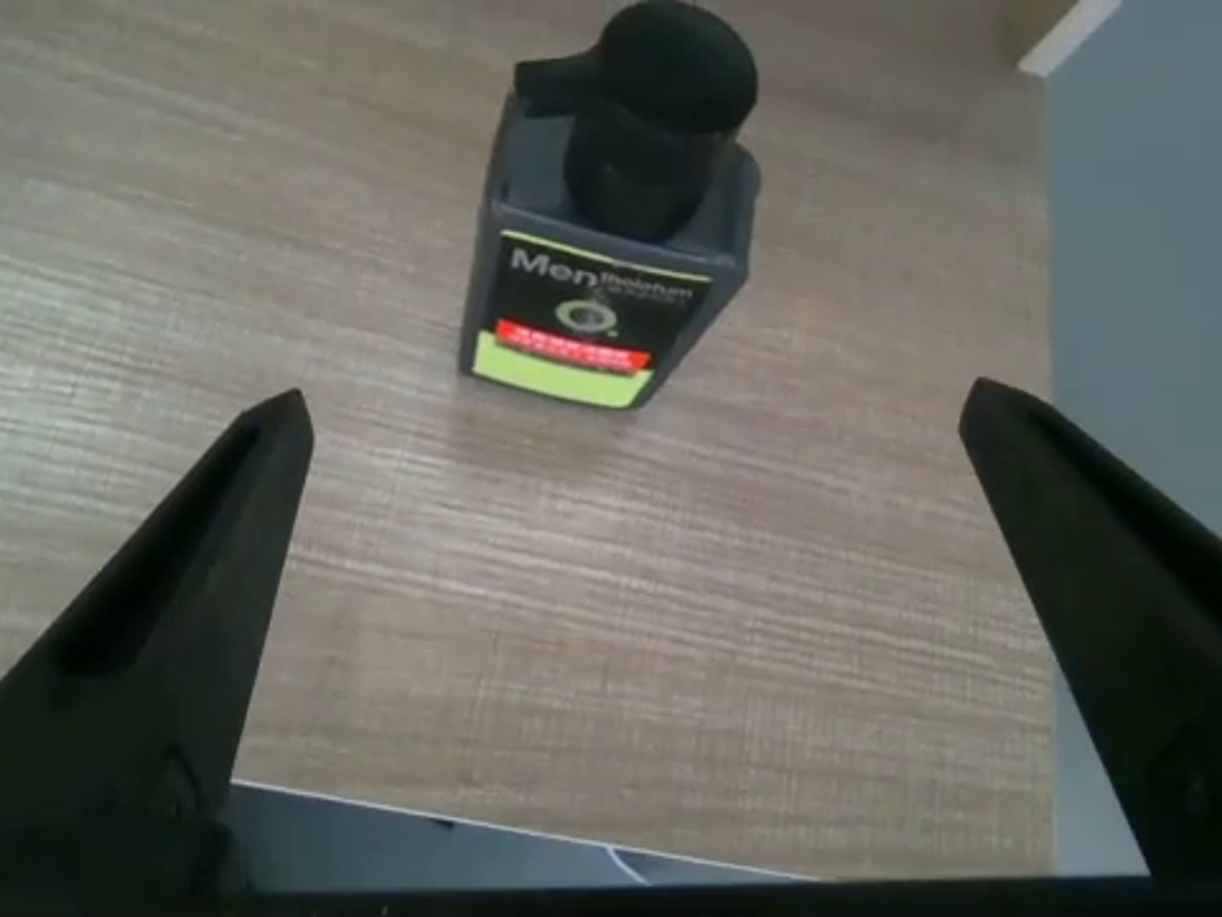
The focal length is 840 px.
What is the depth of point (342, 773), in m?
0.239
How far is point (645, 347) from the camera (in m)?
0.224
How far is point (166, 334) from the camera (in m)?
0.262
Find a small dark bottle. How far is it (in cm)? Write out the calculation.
Pixel: (612, 245)
Edge pixels: (487, 181), (751, 220)
Size in pixels = √((751 - 487)² + (220 - 181)²) = 267 px
Physical size ≈ 5.7 cm
Distance from the camera = focal length · physical size / size in pixels = 840 · 5.7 / 267 = 17.9 cm
